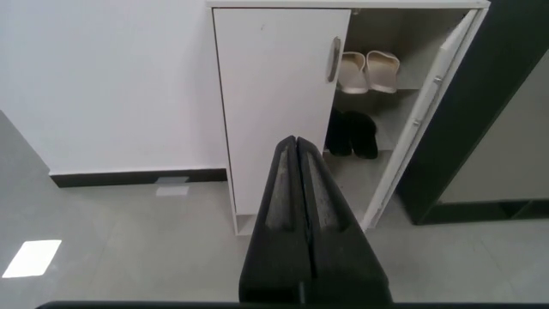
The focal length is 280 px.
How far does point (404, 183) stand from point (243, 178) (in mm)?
631

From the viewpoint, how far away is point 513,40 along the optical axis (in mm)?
597

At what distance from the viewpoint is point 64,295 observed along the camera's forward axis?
0.784 meters

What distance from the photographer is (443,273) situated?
883 millimetres

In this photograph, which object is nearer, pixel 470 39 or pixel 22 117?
pixel 470 39

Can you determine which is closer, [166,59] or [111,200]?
[166,59]

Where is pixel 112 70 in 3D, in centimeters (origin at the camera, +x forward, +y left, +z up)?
(71.2, 41.6, 22.6)

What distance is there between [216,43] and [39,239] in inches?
35.93

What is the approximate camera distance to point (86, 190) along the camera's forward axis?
3.327 feet

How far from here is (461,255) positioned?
3.027 feet

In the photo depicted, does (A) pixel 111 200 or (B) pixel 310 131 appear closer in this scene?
(B) pixel 310 131

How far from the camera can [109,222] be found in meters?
0.942

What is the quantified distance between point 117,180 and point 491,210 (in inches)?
53.94

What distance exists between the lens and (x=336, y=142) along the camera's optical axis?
0.760 metres

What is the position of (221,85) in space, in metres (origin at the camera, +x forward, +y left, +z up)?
(0.545, 0.103, 0.143)

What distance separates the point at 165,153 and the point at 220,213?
27.7 cm

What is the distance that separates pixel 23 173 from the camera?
104.9cm

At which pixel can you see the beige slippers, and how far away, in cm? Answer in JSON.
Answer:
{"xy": [369, 70], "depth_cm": 66.2}
